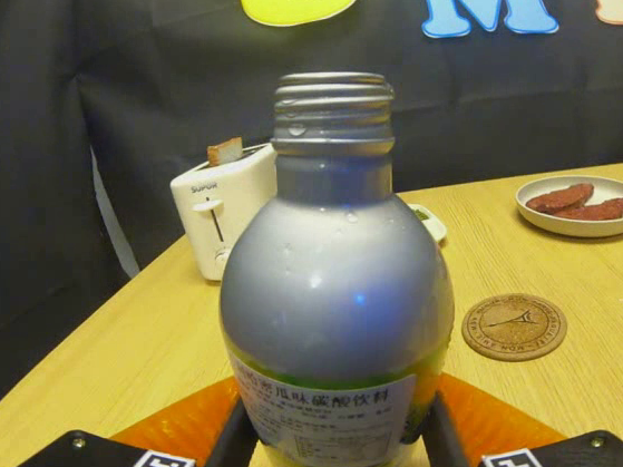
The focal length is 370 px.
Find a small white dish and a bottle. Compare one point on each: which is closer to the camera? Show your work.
Small white dish: pixel (611, 186), depth ≈ 44.7 cm
Bottle: pixel (338, 301), depth ≈ 7.4 cm
Comparison: 7.4 < 44.7
Answer: bottle
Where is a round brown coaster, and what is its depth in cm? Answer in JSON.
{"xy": [512, 326], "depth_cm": 25.1}
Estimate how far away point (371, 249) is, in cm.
7.9
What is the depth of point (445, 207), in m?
0.560
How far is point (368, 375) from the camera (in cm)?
7.7
